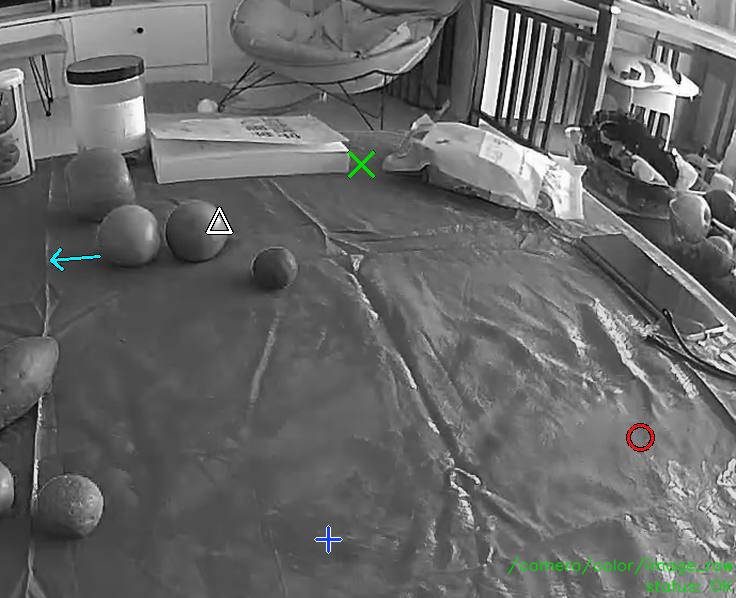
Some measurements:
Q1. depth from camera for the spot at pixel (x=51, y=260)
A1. Approx. 49.3 cm.

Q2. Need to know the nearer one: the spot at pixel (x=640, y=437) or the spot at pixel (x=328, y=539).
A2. The spot at pixel (x=328, y=539).

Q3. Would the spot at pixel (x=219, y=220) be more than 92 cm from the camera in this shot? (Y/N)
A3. N.

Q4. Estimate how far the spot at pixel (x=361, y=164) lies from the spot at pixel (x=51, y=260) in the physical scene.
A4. Approx. 36.4 cm.

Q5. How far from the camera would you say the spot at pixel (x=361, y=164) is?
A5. Approx. 73.2 cm.

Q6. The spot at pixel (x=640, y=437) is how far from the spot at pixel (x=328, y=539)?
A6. Approx. 23.5 cm.

